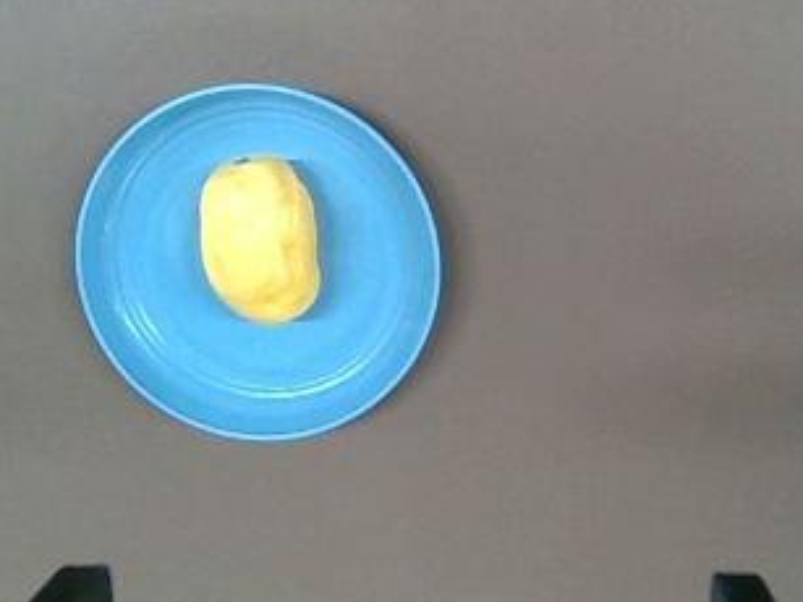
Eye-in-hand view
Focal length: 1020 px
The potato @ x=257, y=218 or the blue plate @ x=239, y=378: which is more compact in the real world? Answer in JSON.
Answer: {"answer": "potato"}
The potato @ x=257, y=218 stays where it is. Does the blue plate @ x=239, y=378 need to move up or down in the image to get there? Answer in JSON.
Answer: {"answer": "up"}
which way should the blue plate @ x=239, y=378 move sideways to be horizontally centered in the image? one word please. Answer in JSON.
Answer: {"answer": "right"}
